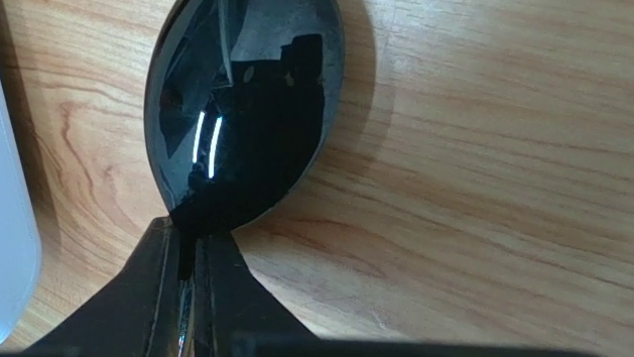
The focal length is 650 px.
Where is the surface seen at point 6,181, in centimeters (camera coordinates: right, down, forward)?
(-8.1, 0.1, 15.9)

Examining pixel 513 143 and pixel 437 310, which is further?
pixel 437 310

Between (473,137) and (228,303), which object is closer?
(228,303)

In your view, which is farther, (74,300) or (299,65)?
(74,300)

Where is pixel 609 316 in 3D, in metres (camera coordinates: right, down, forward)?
(0.047, 0.022, 0.118)

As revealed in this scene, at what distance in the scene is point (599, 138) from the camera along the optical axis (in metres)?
0.106

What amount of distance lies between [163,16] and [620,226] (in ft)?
0.296

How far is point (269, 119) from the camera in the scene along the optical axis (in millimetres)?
115

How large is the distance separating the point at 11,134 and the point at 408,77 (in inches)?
4.08

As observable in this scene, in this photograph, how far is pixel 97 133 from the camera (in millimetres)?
156

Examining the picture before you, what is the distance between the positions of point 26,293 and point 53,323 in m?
0.038

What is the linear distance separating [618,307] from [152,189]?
9.8 centimetres

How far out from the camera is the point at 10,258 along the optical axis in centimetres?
16.4

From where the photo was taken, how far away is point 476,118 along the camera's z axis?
11.3 cm

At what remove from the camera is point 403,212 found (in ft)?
0.415

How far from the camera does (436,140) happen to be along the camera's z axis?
0.118 meters

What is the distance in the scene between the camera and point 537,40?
0.340 feet
